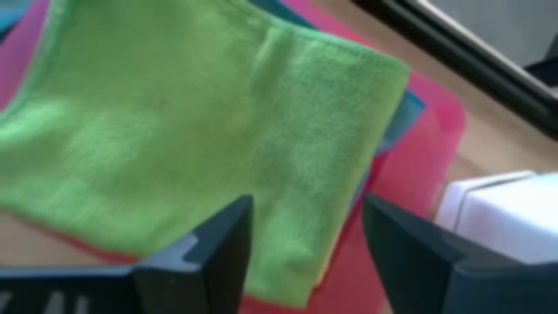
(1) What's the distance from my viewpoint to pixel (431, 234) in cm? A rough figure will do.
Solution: 7
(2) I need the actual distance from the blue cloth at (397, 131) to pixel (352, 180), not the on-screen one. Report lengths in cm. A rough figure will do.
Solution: 6
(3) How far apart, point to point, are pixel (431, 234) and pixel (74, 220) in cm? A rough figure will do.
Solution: 16
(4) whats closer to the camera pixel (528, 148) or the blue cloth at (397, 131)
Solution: blue cloth at (397, 131)
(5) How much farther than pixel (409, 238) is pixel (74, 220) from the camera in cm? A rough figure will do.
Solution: 7
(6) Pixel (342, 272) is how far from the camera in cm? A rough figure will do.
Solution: 23
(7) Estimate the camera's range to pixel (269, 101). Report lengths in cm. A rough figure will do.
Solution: 17
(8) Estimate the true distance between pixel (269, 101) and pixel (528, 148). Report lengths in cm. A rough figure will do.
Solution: 26
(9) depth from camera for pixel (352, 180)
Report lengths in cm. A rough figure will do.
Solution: 16
